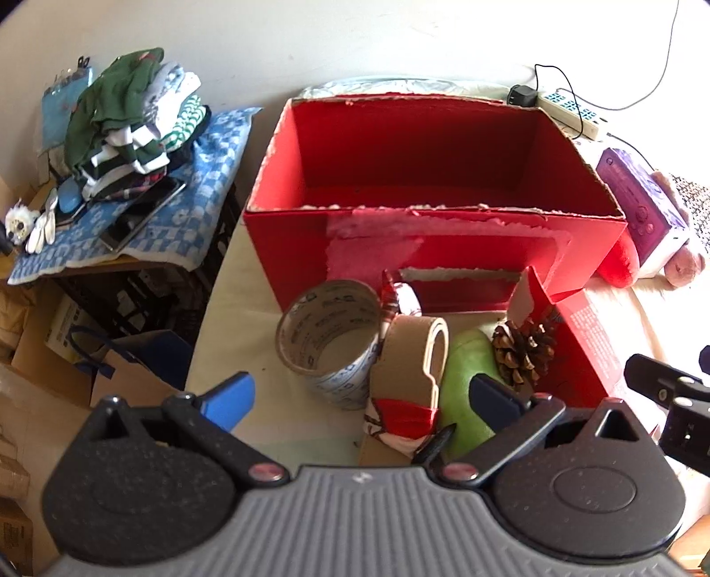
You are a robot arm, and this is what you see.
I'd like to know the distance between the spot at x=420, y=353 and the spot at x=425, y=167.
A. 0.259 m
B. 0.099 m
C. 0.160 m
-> A. 0.259 m
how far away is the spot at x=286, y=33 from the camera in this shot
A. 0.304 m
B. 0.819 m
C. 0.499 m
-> C. 0.499 m
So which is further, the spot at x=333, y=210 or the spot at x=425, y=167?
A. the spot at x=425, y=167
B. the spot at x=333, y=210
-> A. the spot at x=425, y=167
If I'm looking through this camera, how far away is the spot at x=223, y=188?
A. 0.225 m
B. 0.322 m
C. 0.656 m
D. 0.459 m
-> D. 0.459 m
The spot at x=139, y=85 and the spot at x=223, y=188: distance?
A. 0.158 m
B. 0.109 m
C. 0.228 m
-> C. 0.228 m
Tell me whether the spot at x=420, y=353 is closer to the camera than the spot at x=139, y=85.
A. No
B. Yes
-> B. Yes
